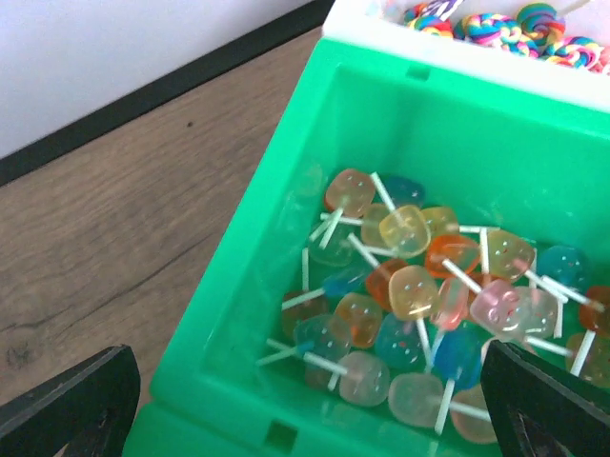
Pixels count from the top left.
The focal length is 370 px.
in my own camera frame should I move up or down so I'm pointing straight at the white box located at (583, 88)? Move up in the image.
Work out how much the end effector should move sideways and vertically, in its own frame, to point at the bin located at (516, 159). Shift 7.6 cm to the right and 3.8 cm up.
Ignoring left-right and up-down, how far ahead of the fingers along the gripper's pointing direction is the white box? 5.4 cm from the fingertips.
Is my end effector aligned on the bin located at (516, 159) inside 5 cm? Nope
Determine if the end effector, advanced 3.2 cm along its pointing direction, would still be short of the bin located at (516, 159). Yep
